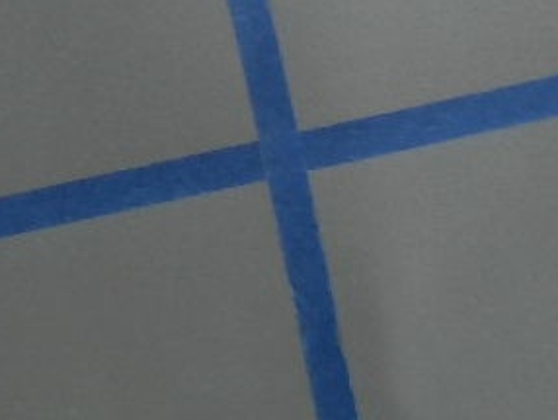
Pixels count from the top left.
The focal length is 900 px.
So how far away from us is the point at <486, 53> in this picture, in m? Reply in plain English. The point at <486, 53> has a depth from the camera of 0.221 meters.
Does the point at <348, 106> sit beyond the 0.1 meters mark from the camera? Yes
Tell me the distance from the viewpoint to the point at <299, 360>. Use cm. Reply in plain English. From the viewpoint of this photo, the point at <299, 360> is 22.1 centimeters away.
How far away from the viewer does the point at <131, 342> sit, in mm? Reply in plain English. The point at <131, 342> is at a depth of 222 millimeters.
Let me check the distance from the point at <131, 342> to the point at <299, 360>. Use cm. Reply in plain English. The segment joining the point at <131, 342> and the point at <299, 360> has a length of 4.2 centimeters.
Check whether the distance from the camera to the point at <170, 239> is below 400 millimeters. Yes
